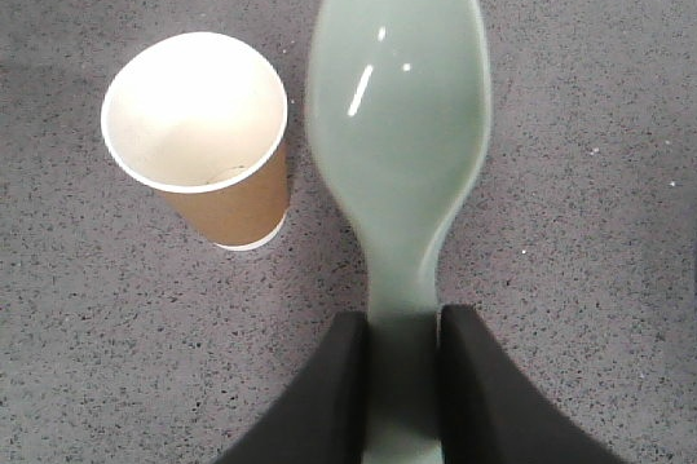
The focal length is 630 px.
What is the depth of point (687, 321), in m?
0.41
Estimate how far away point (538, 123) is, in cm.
47.0
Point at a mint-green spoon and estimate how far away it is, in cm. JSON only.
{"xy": [397, 75], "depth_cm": 12.3}
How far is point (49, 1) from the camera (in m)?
0.49
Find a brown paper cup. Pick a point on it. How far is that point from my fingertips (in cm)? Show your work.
Where the fingertips would meet: at (403, 348), depth ~ 12.0 cm
Brown paper cup: at (194, 114), depth ~ 36.7 cm
Forward = object depth - fingertip depth = 36.7 - 12.0 = 24.7 cm
Right of the fingertips ~ -12.0 cm
Down from the fingertips ~ -7.4 cm
Distance = sqrt(forward**2 + right**2 + down**2) = sqrt(24.7**2 + (-12.0)**2 + (-7.4)**2) = 28.4 cm
